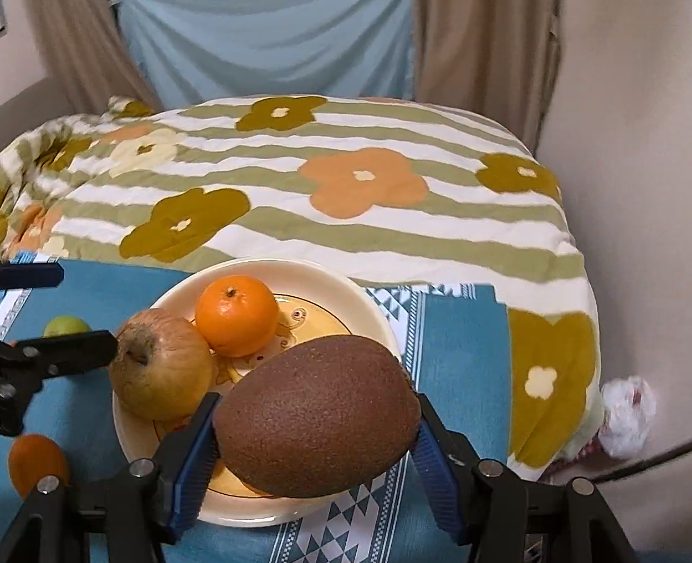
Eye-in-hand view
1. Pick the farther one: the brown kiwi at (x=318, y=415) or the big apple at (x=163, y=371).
big apple
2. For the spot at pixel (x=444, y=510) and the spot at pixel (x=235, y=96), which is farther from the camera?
spot at pixel (x=235, y=96)
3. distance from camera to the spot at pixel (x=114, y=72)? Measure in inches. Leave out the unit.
44.7
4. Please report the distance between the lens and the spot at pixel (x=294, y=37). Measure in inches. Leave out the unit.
44.8
